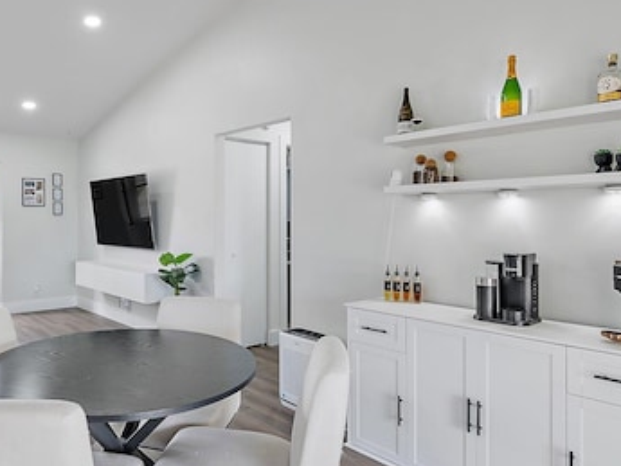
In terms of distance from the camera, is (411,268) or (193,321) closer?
(193,321)

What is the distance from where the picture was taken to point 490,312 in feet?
8.88

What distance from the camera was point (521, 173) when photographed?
9.51 feet

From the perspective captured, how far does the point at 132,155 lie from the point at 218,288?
2.20 metres

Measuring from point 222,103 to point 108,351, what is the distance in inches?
121

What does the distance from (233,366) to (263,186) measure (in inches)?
131

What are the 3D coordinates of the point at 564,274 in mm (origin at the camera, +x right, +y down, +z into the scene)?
(1209, 200, 2804)

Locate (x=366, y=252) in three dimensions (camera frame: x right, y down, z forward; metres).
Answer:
(0.34, 0.13, 3.55)

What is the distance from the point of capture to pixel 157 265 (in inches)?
214

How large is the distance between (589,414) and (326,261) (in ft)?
6.10

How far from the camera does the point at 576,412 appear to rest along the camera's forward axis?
231 centimetres

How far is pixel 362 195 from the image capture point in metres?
3.55

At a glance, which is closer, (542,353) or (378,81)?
(542,353)

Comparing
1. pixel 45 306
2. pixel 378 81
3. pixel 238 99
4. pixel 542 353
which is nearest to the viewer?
pixel 542 353

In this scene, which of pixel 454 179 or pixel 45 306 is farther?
pixel 45 306

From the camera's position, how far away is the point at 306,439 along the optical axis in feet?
5.04

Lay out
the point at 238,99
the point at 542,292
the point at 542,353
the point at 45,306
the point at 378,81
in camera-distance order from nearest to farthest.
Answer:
the point at 542,353 < the point at 542,292 < the point at 378,81 < the point at 238,99 < the point at 45,306

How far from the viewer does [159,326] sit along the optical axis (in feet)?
8.81

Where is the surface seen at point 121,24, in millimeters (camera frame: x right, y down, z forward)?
(-1721, -1899, 4242)

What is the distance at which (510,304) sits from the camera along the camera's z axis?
2695 millimetres

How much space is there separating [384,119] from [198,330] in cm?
184

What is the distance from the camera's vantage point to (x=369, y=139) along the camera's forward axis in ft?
11.5

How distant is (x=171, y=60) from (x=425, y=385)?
4.02m
